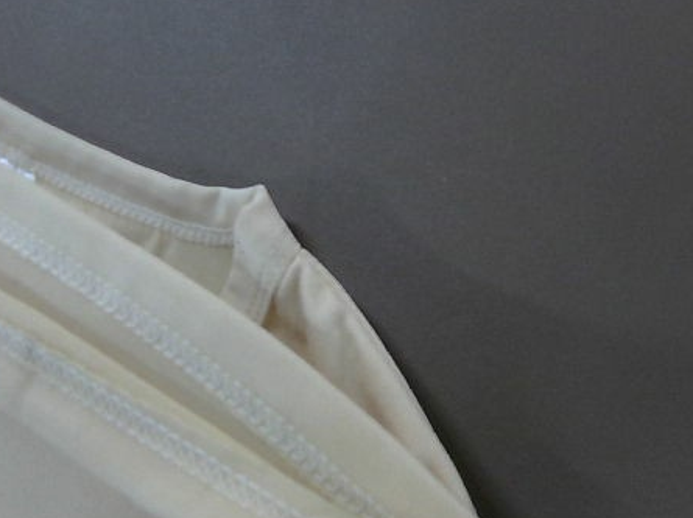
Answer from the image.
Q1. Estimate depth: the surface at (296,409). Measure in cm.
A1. It's roughly 19.2 centimeters from the lens.

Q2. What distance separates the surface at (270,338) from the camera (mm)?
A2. The depth is 201 millimeters.

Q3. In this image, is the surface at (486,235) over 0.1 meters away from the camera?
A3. yes

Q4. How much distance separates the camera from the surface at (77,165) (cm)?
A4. 22.5 centimeters.

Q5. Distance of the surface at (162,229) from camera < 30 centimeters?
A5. yes

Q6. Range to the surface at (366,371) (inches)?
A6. The camera is 7.9 inches from the surface at (366,371).

